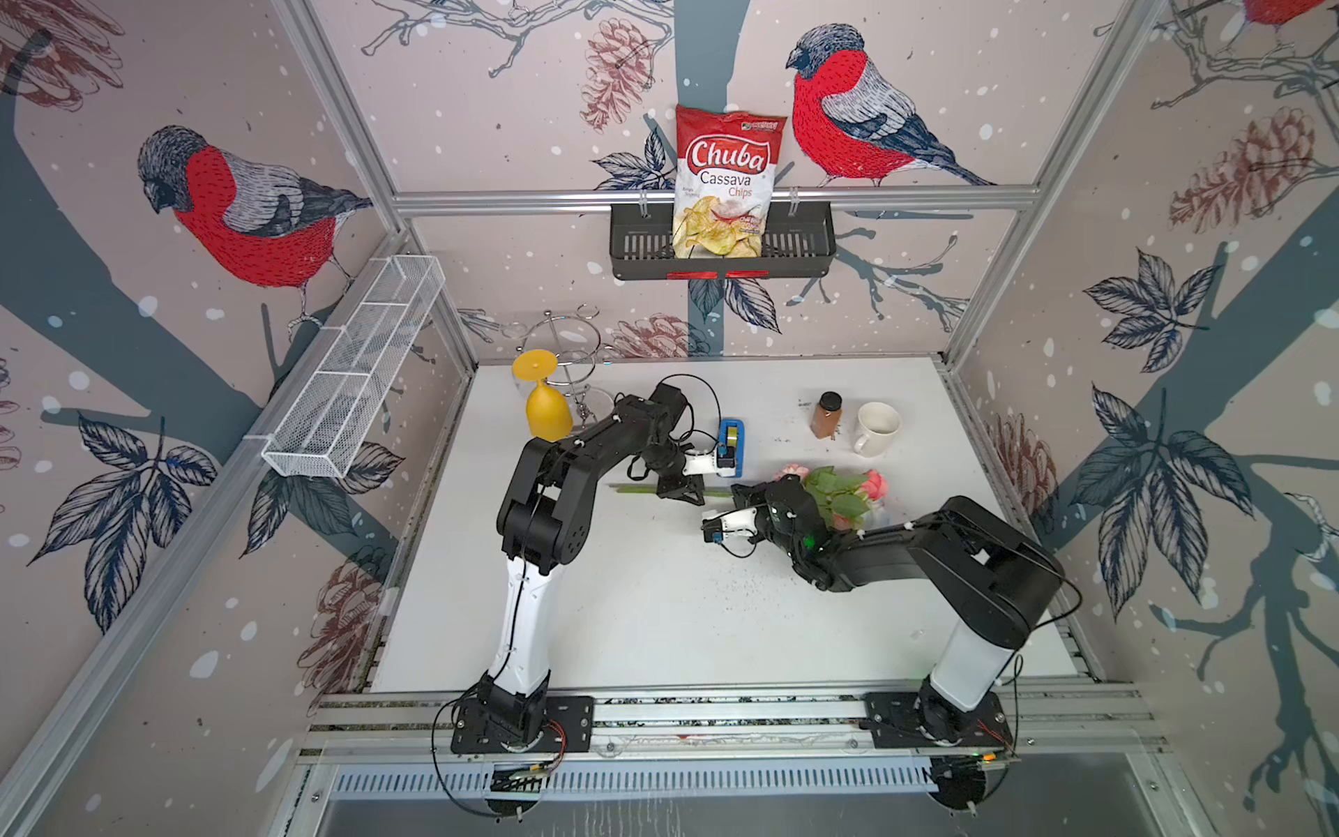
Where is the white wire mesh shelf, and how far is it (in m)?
(321, 428), 0.717 m
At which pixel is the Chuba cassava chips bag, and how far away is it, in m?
(724, 162), 0.844 m
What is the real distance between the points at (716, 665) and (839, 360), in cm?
78.1
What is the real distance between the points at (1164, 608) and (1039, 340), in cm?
47.9
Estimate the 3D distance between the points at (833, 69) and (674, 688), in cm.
102.0
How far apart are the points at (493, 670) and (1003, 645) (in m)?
0.577
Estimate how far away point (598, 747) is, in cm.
73.3
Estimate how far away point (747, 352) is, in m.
1.264
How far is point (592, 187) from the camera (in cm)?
96.4
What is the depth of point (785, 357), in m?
1.271
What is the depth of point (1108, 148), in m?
0.858
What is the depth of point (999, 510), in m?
0.979
